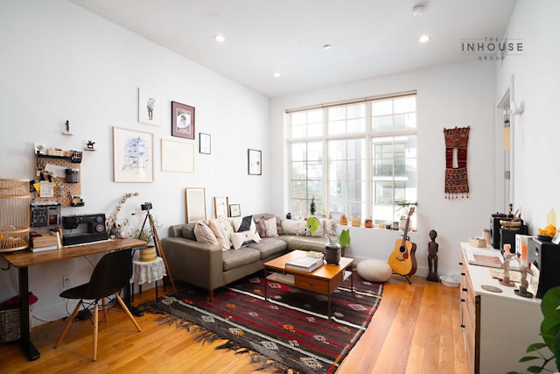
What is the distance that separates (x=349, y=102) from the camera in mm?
4625

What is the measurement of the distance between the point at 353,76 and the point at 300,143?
1549 millimetres

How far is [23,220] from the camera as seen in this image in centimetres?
231

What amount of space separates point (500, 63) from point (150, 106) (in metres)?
4.42

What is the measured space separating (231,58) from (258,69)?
1.69 ft

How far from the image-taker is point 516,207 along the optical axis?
8.90ft

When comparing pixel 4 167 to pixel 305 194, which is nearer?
pixel 4 167

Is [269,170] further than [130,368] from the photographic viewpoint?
Yes

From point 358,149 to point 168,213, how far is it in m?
3.24

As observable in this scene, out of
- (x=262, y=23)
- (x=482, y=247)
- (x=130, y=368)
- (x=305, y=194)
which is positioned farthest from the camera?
(x=305, y=194)

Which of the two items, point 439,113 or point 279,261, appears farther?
point 439,113

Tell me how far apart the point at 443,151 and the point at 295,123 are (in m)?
2.68

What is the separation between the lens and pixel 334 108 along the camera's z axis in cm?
487

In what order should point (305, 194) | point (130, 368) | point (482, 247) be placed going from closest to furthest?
point (130, 368) < point (482, 247) < point (305, 194)

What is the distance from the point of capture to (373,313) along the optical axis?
278 cm

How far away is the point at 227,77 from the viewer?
4.43 m

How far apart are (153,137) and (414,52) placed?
11.8 ft

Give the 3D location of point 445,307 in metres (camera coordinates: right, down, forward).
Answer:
(1.83, 1.33, 2.91)

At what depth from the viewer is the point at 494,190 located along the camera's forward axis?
3545mm

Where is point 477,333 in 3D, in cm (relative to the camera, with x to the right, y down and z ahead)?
(112, 83, 150)

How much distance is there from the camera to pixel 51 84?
8.29ft

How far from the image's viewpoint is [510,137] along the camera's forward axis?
9.21 ft

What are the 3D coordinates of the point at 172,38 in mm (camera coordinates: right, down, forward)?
(-1326, -1830, 3270)
